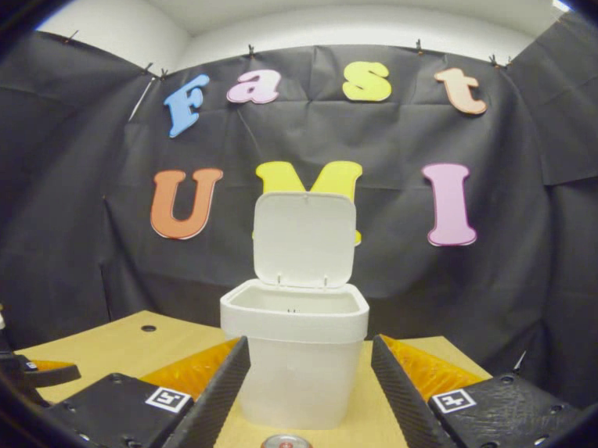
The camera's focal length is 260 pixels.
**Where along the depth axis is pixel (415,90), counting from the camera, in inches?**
The distance between the lens and pixel (415,90) is 30.7 in.

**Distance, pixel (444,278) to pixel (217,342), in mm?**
distance from pixel (444,278) to pixel (217,342) is roughly 765 mm

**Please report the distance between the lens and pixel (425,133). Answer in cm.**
From the lens, pixel (425,133) is about 75.6 cm away.

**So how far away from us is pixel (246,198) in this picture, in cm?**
Relative to the camera, pixel (246,198) sits at a depth of 85.4 cm.

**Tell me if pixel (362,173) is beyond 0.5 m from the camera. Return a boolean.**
true

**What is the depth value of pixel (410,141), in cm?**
In this image, the depth of pixel (410,141) is roughly 77.1 cm.

